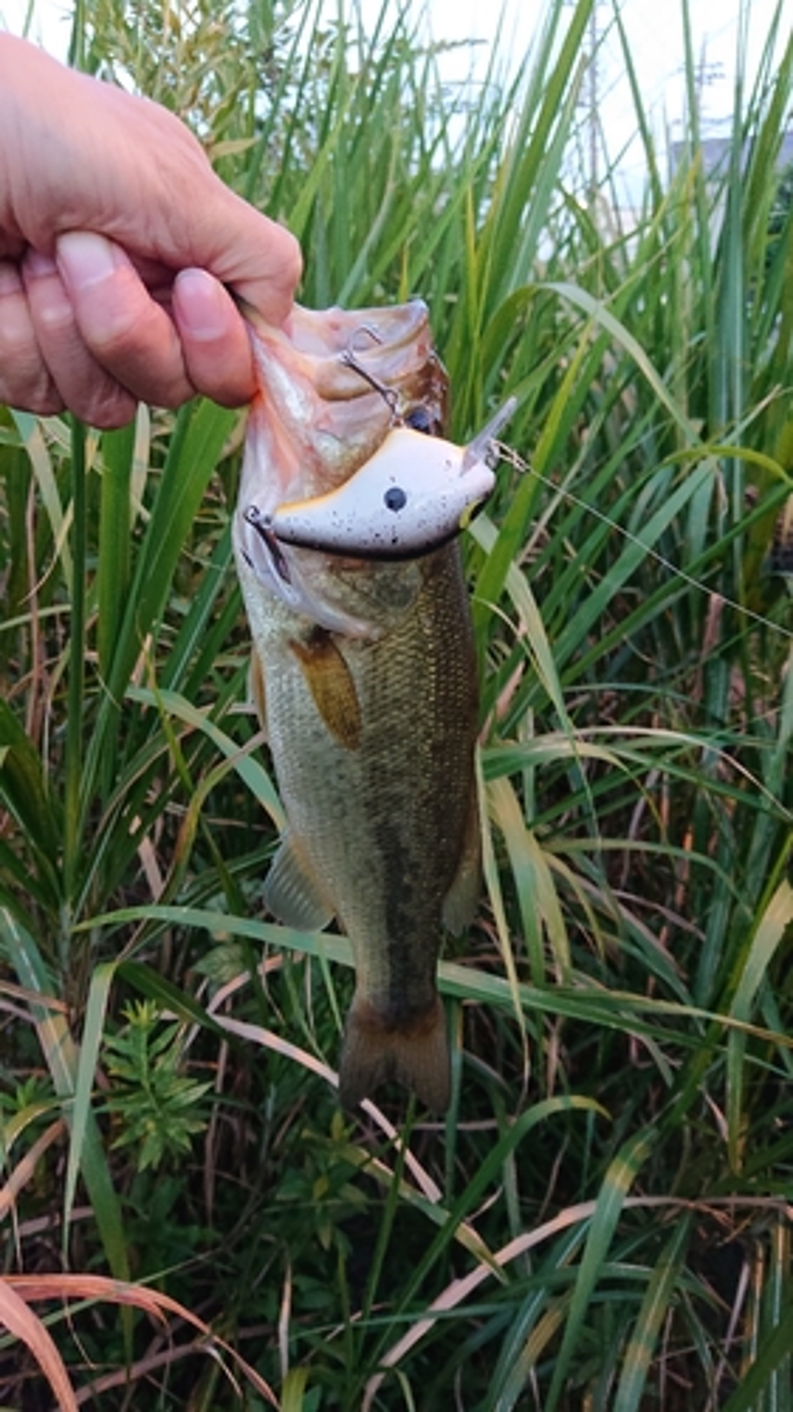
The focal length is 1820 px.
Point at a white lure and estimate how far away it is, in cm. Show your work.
Pixel: (396, 498)
Endpoints: (283, 543), (495, 458)
Size in pixels = sqrt((495 - 283)^2 + (543 - 458)^2) = 228 px
Real size ≈ 6.6 cm
Distance from the camera = focal length * real size / size in pixels = 1820 * 6.6 / 228 = 52.7 cm
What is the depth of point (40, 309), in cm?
57.6
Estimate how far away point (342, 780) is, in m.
0.60
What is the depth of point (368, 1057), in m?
0.64
